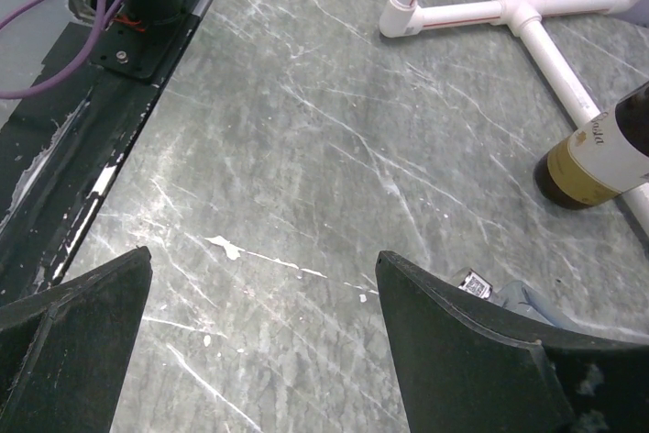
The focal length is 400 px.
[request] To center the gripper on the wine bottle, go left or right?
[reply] right
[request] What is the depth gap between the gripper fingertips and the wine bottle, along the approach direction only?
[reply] around 18.7 cm
